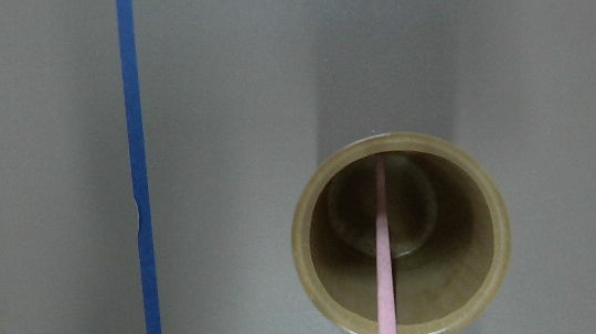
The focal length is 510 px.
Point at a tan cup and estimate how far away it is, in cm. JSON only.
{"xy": [448, 218], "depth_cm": 27.1}
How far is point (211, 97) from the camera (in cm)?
31.6
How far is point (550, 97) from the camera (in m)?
0.306
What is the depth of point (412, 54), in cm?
30.8
